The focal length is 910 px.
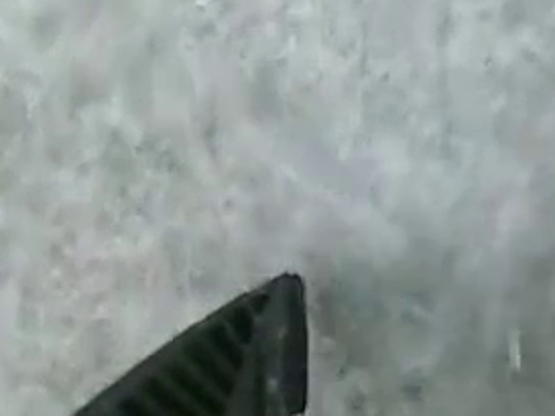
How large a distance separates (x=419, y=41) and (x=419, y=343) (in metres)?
0.047

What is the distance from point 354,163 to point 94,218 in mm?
39

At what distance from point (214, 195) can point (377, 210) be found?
0.081 ft

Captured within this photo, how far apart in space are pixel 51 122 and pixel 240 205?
0.097 ft

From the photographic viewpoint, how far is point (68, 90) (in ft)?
0.450

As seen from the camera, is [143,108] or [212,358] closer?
[212,358]

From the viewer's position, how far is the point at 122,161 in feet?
0.456

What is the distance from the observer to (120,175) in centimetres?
13.9

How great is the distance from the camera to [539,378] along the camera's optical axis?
145 millimetres

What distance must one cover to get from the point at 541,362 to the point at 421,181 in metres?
0.036

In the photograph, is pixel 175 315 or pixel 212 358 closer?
pixel 212 358

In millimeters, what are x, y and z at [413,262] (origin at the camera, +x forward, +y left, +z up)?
(142, -21, -9)

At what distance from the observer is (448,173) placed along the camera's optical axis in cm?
14.0

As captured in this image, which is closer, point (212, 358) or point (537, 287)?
point (212, 358)

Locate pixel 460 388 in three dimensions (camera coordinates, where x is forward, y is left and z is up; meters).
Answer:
(0.146, -0.029, -0.029)

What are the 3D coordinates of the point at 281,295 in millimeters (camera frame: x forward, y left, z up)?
(121, -1, -11)

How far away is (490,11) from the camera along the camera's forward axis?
13.5 centimetres

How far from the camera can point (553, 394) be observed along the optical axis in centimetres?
14.6

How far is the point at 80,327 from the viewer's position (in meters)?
0.143

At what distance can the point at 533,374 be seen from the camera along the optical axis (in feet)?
0.477

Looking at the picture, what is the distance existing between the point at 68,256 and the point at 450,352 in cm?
6.0
